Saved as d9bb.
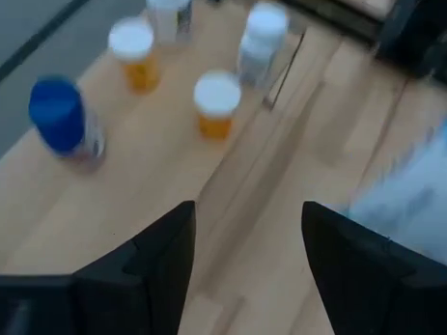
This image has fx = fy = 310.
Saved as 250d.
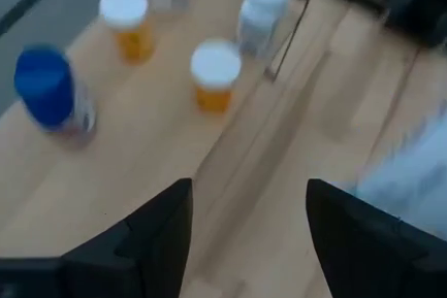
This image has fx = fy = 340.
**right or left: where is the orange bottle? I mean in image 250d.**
Left.

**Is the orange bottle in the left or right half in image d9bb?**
Left.

